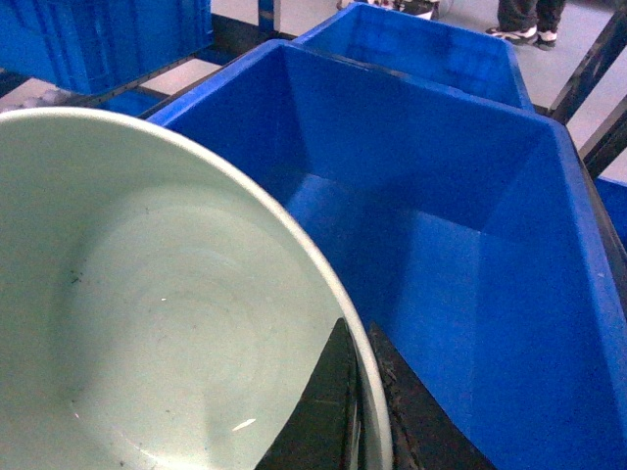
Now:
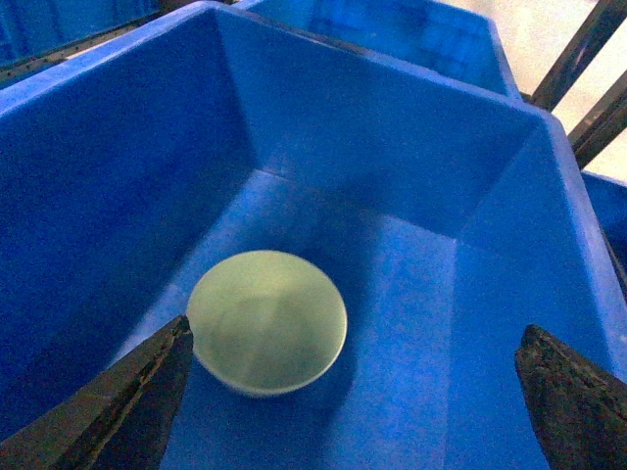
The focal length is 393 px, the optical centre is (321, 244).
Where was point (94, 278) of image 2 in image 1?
hidden
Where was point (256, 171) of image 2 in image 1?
[308, 175]
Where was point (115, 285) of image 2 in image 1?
hidden
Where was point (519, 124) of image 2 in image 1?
[531, 130]
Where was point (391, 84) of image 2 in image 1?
[423, 101]
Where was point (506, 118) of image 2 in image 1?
[519, 126]
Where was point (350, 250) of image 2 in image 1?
[389, 238]
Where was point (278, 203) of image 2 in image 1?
[328, 201]
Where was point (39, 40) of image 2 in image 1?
[126, 73]
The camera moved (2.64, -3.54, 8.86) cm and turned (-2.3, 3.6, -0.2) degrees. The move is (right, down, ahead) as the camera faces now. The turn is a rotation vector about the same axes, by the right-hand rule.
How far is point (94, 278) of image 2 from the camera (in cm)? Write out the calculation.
In image 1: hidden, so can't triangulate
Depth ≈ 33.7 cm
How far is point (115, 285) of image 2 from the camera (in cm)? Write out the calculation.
In image 1: hidden, so can't triangulate
Depth ≈ 35.2 cm
